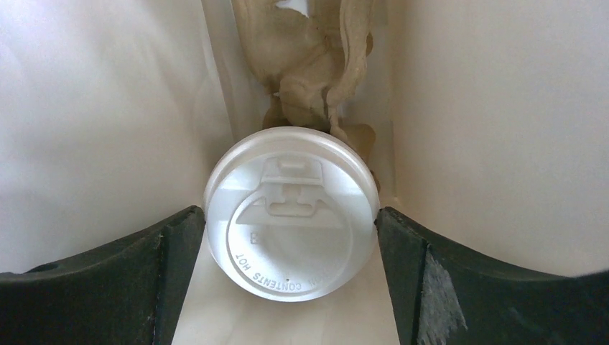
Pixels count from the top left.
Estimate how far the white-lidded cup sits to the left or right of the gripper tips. Right: 0.2 cm.
